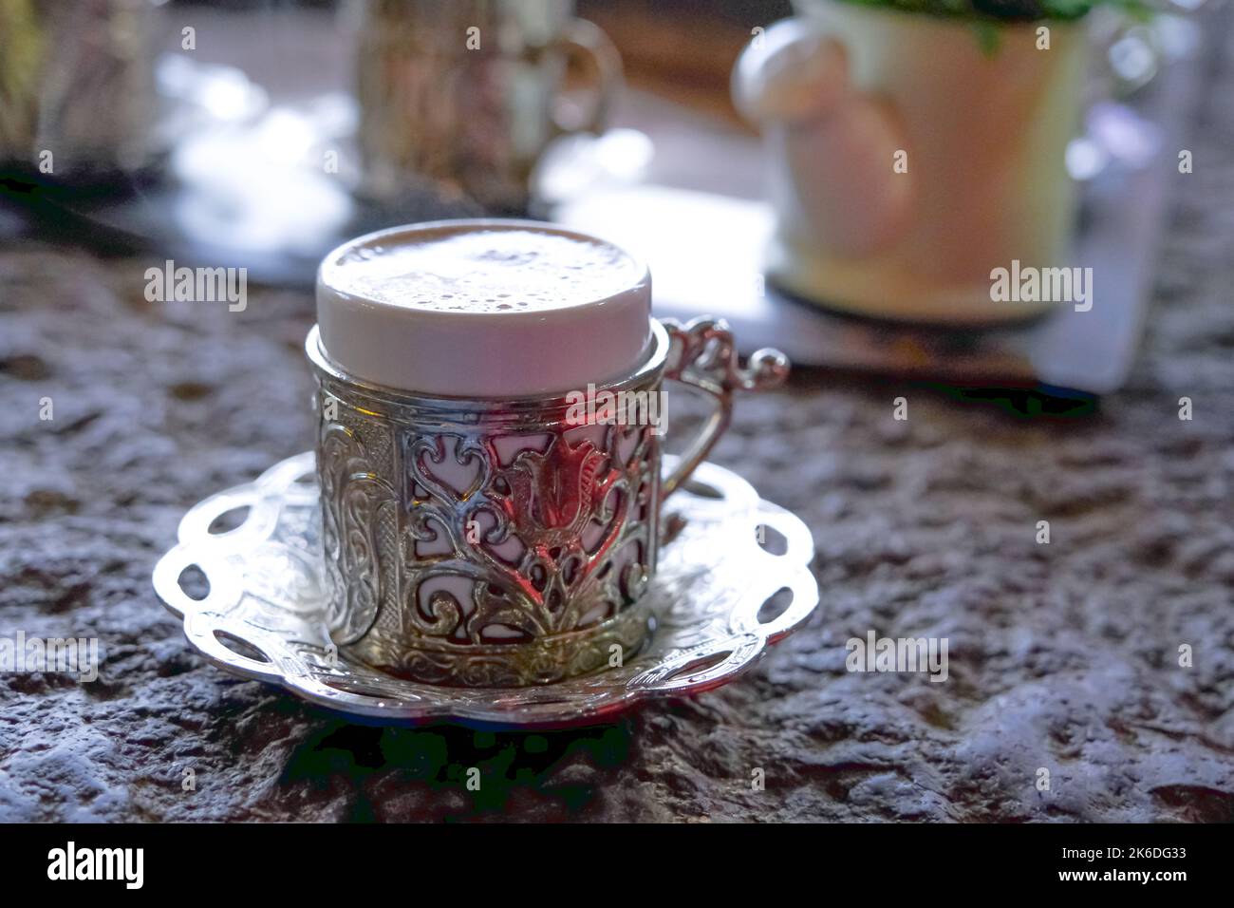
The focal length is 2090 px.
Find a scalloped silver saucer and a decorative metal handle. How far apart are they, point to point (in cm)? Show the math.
Scalloped silver saucer: at (686, 595), depth ≈ 37.9 cm
Decorative metal handle: at (714, 378), depth ≈ 38.8 cm
Difference in the image plane ≈ 4.0 cm
Depth difference = 38.8 - 37.9 = 0.9 cm
Straight-line distance = √(difference in the image plane² + depth difference²) = √(4.0² + 0.9²) = 4.1 cm
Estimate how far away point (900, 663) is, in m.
0.39
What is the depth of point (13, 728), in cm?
35.6
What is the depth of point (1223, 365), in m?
0.54
